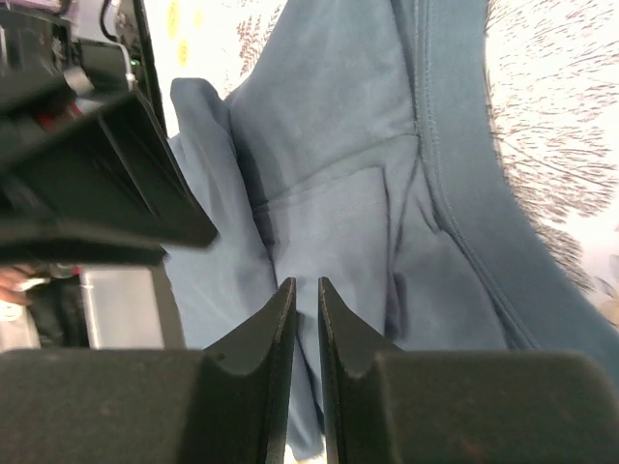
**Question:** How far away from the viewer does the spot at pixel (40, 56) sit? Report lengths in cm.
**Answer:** 33.0

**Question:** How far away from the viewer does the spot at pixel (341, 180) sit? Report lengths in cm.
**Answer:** 20.1

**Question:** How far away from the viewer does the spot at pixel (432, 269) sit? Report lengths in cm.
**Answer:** 16.7

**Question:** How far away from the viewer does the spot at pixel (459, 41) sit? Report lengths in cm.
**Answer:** 15.2

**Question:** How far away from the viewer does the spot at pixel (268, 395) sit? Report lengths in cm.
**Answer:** 6.7

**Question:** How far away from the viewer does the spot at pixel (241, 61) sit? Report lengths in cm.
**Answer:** 27.1

